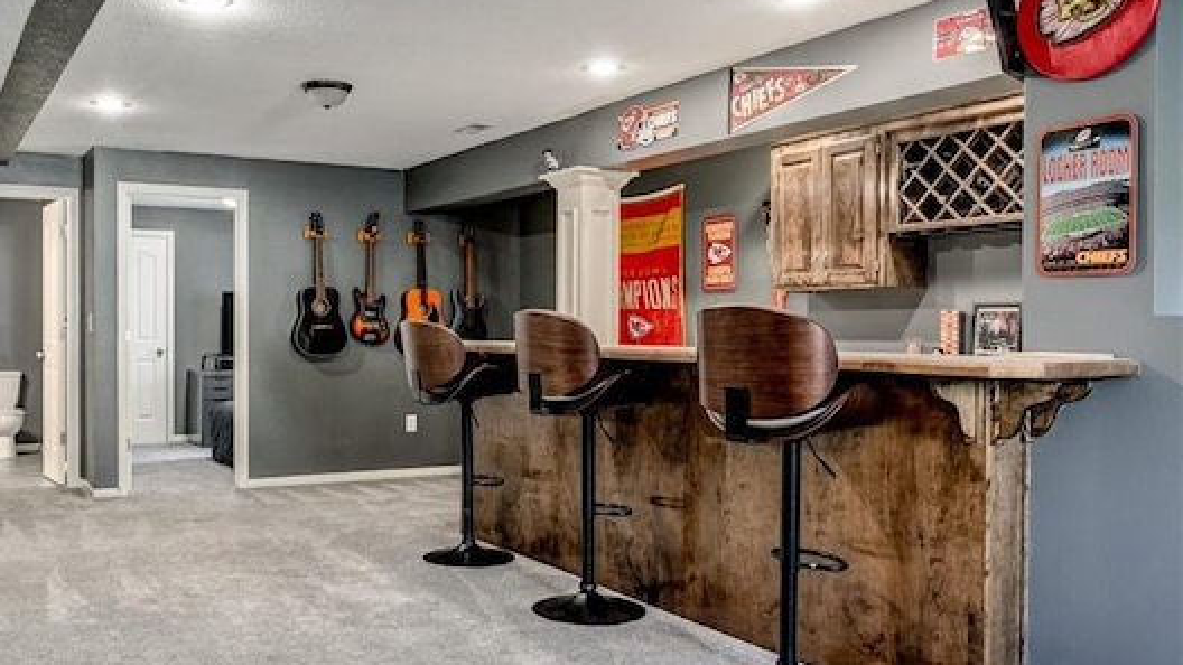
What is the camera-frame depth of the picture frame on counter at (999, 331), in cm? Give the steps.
Edge pixels: (971, 328), (1021, 328)
Real size parallel to the image plane: about 21.9 cm
Size in pixels = 1021 - 971 = 50 px
Focal length: about 1030 px
Depth = focal length * real size / size in pixels = 1030 * 21.9 / 50 = 451.1 cm
